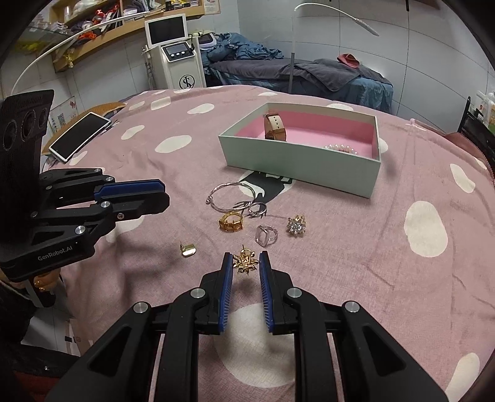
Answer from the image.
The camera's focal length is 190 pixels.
What's the grasp width for the crystal brooch near column 296, row 226? Tell me briefly.
Around 17mm across.
need distance the gold flower-shaped brooch near column 244, row 262 to the white machine near column 174, row 62
Tell me briefly.
Roughly 1557mm.
Out of the gold flower-shaped brooch near column 244, row 262 and the white machine near column 174, row 62, which one is the farther away? Answer in a sentence.
I think the white machine.
